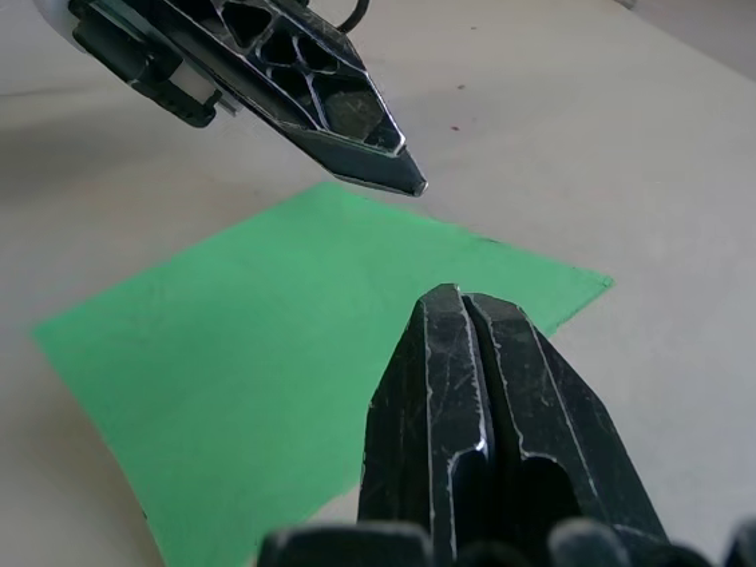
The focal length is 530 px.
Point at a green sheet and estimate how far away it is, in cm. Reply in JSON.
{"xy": [224, 369], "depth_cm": 16.2}
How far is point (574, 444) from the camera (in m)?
0.060
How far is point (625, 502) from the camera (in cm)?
5.6
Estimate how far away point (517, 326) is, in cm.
7.7
